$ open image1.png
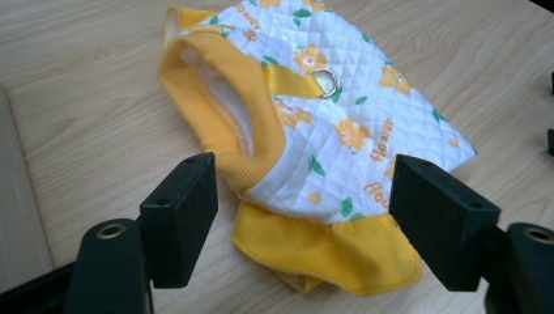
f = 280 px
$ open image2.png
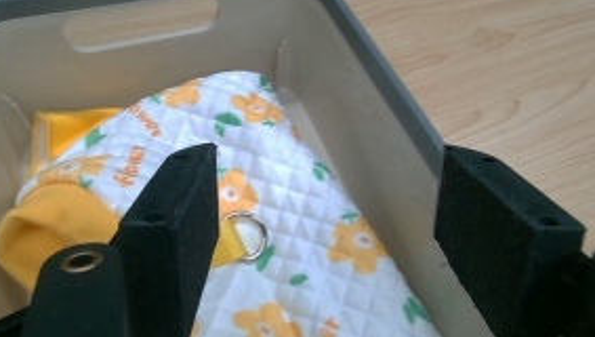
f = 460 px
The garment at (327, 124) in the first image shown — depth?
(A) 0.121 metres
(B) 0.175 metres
B
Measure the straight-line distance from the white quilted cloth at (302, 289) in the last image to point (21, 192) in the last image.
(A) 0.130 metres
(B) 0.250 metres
A
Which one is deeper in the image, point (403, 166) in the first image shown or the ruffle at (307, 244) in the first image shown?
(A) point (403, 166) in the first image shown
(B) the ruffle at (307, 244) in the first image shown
B
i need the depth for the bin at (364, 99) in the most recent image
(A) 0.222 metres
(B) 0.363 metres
A
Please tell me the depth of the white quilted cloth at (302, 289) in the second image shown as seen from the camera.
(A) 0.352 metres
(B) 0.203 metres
B
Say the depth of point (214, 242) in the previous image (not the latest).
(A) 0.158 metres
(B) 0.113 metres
A
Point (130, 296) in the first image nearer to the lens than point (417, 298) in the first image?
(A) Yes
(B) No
A
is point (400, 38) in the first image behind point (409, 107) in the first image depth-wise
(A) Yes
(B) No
A
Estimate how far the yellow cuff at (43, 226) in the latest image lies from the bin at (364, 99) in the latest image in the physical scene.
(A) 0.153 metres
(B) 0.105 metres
A
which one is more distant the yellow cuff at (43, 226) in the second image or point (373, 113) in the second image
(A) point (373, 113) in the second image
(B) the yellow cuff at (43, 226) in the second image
A
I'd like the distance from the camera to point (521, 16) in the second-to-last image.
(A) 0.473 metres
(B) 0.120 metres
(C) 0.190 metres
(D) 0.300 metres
D
